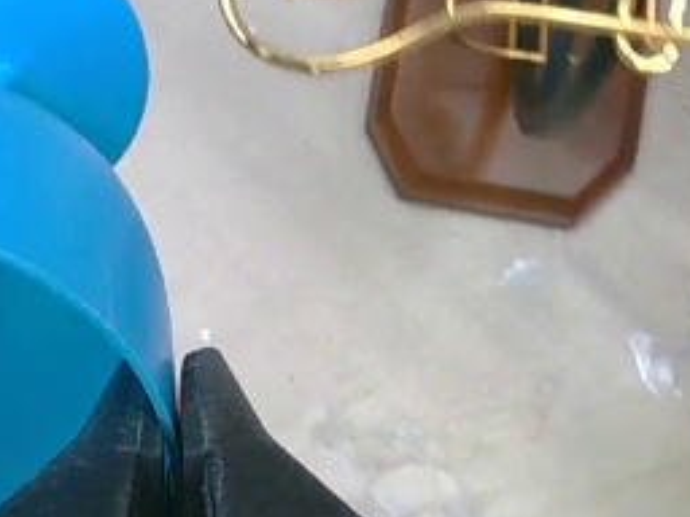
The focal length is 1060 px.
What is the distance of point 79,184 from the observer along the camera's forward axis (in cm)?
12.9

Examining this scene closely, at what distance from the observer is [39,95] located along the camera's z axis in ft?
0.835

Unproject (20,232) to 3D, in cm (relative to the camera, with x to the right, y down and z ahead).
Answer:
(-3.4, -0.3, 10.7)

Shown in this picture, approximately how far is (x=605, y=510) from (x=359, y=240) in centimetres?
18.0

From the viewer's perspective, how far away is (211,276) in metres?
0.550

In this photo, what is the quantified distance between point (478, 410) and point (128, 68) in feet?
1.114

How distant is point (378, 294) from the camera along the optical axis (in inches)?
21.87

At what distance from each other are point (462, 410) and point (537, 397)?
3.8 cm

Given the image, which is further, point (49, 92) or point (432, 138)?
point (432, 138)

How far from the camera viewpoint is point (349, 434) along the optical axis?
0.544 meters

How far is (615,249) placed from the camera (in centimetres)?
56.9

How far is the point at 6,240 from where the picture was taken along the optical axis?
103 mm

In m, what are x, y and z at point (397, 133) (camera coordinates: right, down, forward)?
(0.025, -0.064, 0.553)

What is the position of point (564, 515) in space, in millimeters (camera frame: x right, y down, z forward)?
(107, 128, 546)

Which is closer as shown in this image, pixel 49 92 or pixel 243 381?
pixel 49 92

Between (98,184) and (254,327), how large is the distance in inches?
16.36

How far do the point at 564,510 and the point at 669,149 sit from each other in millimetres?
194

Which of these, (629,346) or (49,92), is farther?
(629,346)

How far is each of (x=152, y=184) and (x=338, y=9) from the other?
5.44 inches

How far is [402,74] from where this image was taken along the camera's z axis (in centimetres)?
55.7

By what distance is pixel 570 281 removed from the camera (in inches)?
22.22
